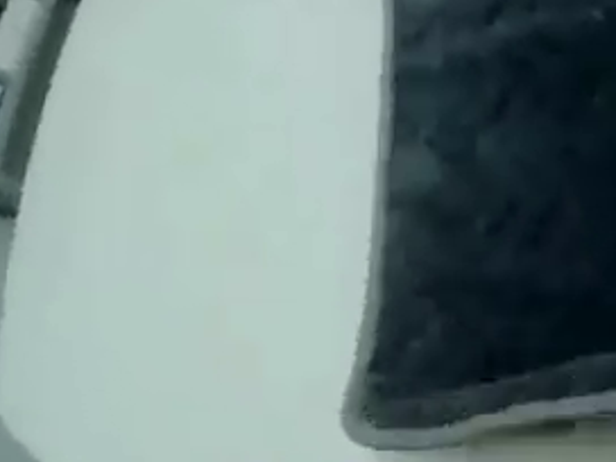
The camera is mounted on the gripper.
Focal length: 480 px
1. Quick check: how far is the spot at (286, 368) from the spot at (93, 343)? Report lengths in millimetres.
Around 245 mm
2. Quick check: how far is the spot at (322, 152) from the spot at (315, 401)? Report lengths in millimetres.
Around 124 mm
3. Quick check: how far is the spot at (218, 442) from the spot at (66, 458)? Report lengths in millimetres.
Around 265 mm
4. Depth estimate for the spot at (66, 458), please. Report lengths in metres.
Around 0.398 m
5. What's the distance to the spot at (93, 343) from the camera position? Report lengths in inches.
Around 15.4 in
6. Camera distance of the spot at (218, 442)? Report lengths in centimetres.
Around 24.9 cm
